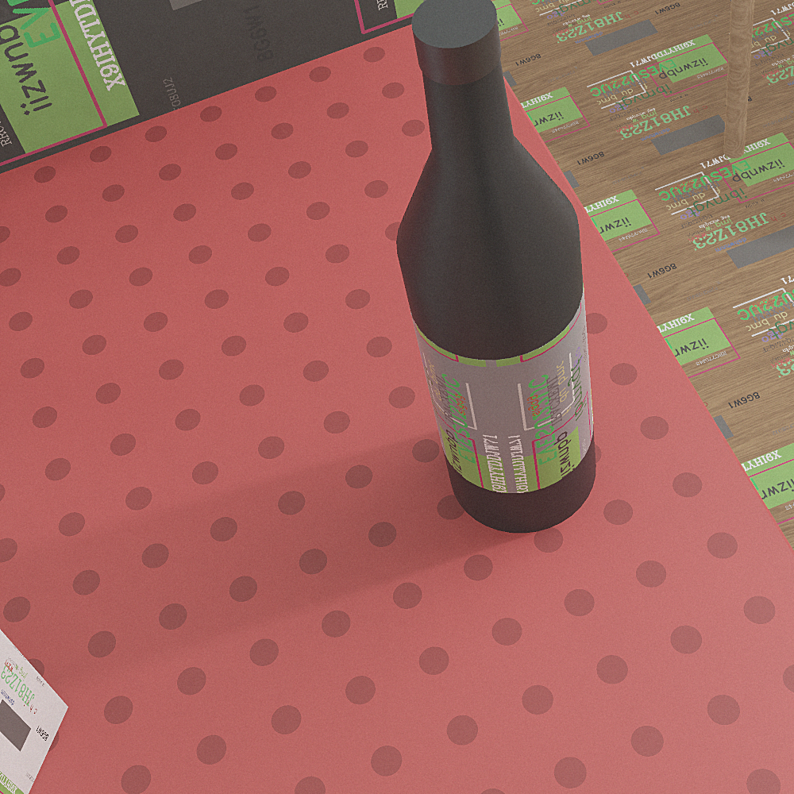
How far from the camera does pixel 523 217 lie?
21.75 inches

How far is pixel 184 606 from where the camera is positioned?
725 millimetres

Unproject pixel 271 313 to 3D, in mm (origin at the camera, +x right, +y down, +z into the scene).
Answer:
(-73, -49, 826)

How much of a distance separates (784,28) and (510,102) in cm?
133.9

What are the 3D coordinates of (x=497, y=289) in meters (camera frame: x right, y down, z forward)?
(0.040, -0.043, 0.563)

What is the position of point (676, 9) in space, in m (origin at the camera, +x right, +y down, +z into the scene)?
(0.420, -0.582, 2.142)

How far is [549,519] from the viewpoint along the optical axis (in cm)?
71.1

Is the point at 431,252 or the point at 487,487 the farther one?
the point at 487,487

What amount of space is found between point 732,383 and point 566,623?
112.1cm

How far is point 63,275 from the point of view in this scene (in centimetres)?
86.8

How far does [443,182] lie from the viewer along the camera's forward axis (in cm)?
54.5

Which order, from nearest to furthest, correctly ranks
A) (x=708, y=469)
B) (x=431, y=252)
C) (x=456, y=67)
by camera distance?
(x=456, y=67)
(x=431, y=252)
(x=708, y=469)

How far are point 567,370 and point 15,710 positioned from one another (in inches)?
11.66

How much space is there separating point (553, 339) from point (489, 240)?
6.6 cm

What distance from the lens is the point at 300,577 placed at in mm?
724

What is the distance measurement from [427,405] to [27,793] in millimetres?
283

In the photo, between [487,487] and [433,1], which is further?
[487,487]

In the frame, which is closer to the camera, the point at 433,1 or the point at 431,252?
the point at 433,1

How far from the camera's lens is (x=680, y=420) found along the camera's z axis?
0.743 meters

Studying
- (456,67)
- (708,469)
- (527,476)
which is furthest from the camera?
(708,469)

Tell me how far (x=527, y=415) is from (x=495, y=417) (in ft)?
0.048

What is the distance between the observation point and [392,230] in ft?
2.781

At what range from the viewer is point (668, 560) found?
0.698 m
